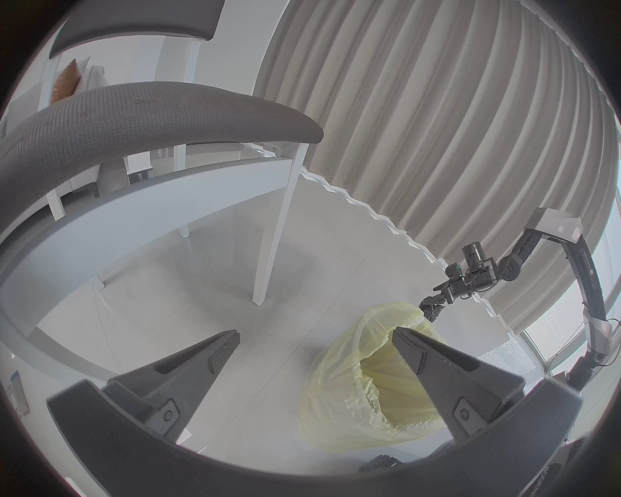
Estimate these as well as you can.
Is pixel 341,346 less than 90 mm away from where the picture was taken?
no
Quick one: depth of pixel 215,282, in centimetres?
45.8 cm
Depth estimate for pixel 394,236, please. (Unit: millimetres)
1149 mm
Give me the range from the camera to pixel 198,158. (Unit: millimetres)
1056 mm
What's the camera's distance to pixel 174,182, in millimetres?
83 mm
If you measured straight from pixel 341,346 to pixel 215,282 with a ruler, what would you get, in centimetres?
41.3 cm
